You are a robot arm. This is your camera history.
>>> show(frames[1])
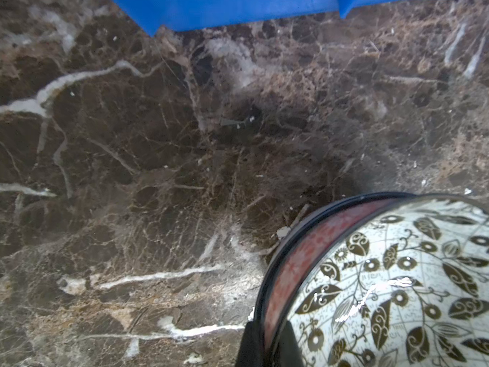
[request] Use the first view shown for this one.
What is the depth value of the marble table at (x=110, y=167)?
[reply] about 155 millimeters
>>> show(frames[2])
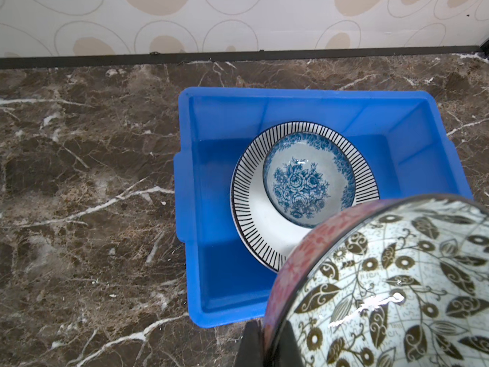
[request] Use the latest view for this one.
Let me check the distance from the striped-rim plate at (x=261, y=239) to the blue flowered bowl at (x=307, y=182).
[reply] about 99 millimeters
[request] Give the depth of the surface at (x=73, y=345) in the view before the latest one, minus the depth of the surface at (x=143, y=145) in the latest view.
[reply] -204 millimeters
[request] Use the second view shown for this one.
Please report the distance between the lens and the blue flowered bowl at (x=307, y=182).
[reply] about 338 millimeters
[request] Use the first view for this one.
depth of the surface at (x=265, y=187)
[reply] about 156 millimeters
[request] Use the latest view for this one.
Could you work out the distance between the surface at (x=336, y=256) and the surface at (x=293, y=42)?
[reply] about 466 millimeters
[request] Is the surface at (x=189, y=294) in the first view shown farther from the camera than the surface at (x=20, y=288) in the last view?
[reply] no
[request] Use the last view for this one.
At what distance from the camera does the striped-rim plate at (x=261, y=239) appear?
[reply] about 307 millimeters
